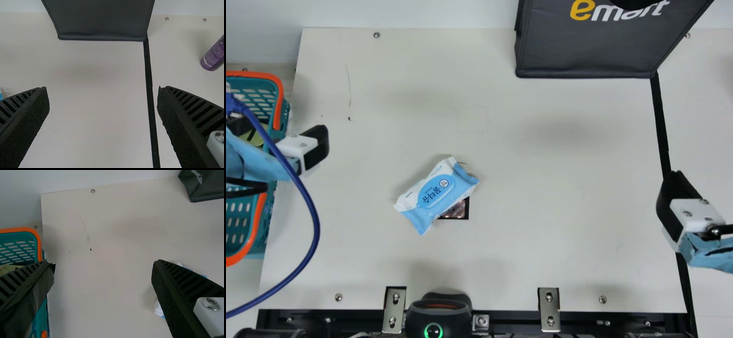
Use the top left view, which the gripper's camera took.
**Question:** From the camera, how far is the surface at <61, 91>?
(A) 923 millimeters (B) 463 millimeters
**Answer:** (B)

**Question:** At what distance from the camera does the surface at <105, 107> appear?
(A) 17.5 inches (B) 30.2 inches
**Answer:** (A)

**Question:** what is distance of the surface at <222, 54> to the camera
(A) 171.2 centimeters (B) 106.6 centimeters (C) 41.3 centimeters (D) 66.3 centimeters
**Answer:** (C)

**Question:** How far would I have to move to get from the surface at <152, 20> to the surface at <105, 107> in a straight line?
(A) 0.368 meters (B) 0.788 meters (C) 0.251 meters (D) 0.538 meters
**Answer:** (A)

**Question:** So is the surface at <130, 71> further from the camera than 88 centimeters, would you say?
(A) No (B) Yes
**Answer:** (A)

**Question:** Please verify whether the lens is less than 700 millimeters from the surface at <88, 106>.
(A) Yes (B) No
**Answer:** (A)

